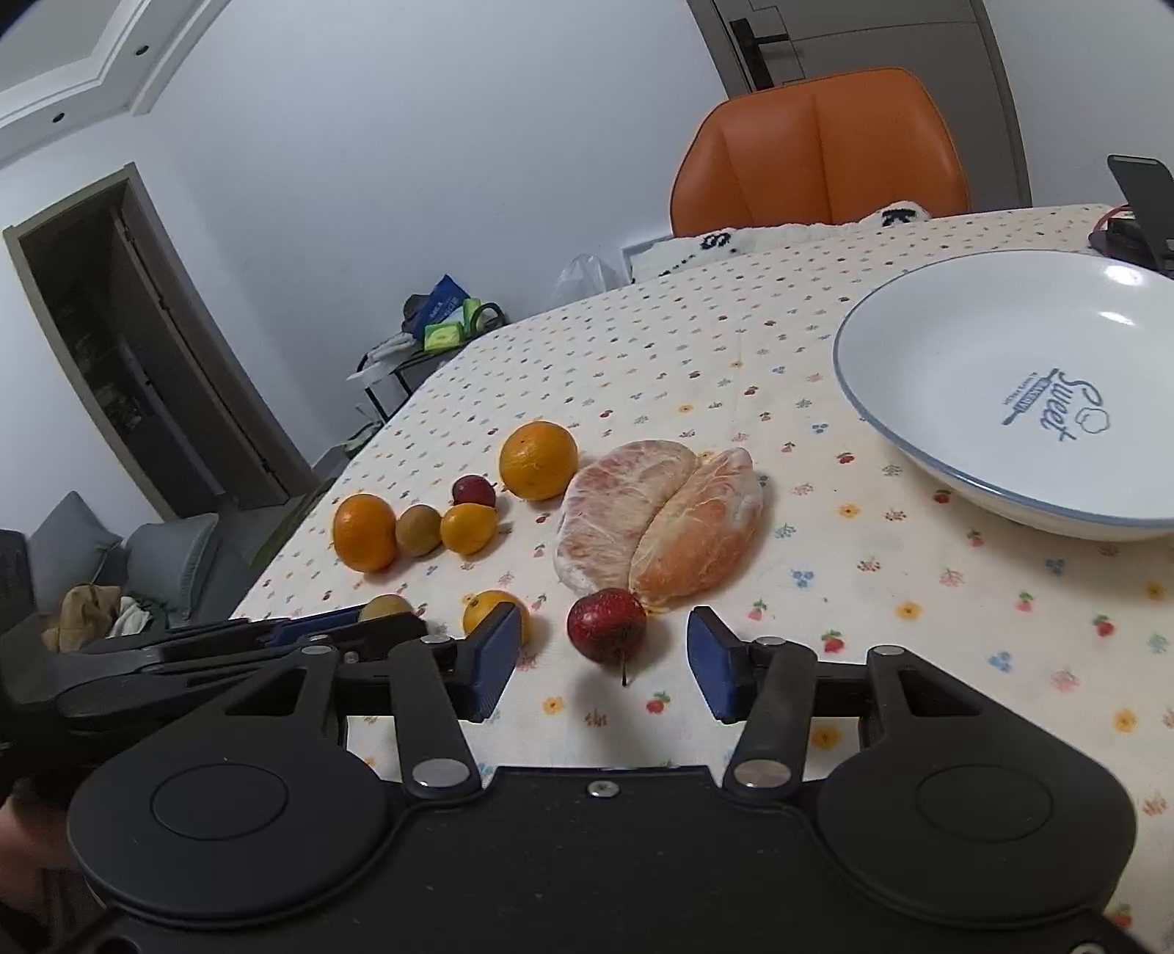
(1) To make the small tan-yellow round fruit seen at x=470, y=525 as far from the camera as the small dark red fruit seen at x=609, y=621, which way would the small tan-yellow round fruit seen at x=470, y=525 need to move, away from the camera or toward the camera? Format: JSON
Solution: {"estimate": "toward the camera"}
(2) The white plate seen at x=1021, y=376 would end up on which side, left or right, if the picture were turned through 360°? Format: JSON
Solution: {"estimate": "right"}
